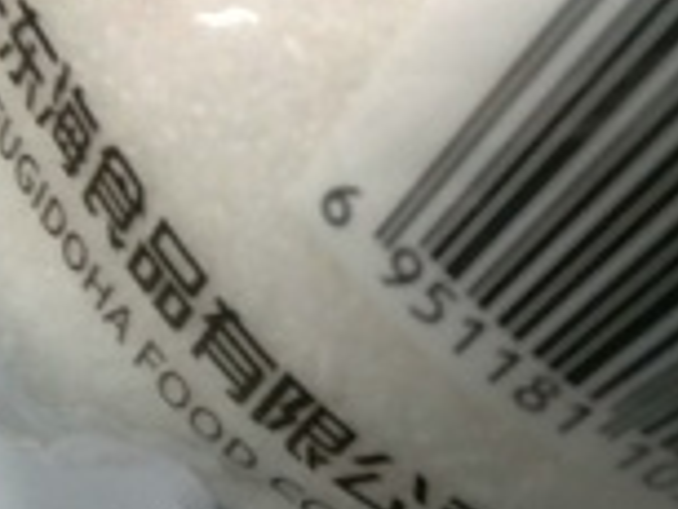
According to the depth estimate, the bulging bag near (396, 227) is 47 millimeters from the camera.
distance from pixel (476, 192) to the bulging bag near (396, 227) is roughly 4 millimeters
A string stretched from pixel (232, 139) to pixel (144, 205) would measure 7 millimeters.
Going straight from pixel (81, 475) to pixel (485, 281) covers 184 millimeters.
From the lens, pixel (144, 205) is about 53 millimeters away.
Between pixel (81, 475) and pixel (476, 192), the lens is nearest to pixel (476, 192).
